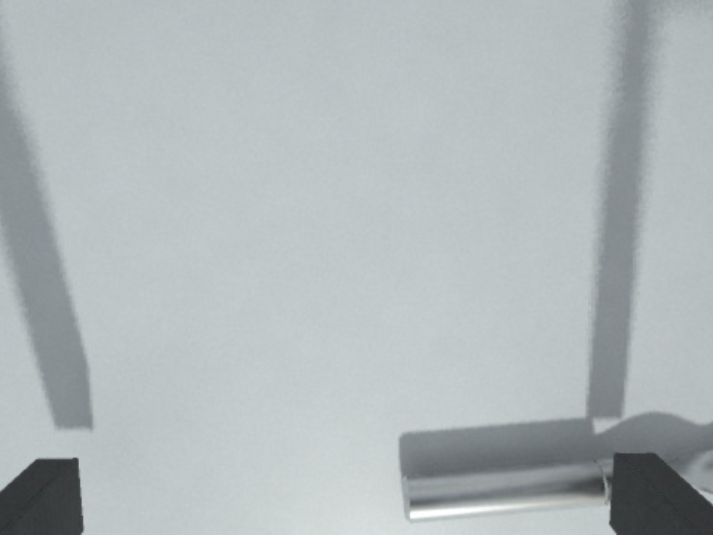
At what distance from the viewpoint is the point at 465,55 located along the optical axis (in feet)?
0.334

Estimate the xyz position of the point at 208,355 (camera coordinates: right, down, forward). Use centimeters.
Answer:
(-2.8, 1.7, 11.1)

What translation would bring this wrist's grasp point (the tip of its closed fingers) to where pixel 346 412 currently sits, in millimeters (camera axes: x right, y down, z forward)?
(0, -12, 10)

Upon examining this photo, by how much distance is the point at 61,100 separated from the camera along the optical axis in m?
0.102

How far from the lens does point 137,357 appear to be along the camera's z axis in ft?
0.364

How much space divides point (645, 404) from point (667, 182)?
0.044 m

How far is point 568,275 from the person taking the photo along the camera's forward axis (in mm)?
110

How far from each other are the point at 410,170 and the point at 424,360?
3.6 centimetres

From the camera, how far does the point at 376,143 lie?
0.342ft

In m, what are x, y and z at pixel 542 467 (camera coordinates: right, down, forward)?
(0.036, 0.038, 0.112)

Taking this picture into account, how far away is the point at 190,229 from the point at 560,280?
69mm

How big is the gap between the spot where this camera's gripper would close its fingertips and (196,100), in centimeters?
7.4

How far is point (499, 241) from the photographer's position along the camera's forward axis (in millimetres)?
108

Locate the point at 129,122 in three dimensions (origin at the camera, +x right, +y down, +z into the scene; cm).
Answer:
(-4.0, -2.6, 10.3)

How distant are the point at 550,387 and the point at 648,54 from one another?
63 mm

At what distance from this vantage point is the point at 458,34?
0.332 ft

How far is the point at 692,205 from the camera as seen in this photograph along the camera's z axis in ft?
0.354

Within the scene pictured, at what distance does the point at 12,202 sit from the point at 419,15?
0.079 metres

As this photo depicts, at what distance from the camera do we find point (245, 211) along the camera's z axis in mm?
106

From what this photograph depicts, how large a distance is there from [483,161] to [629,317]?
4.1 centimetres
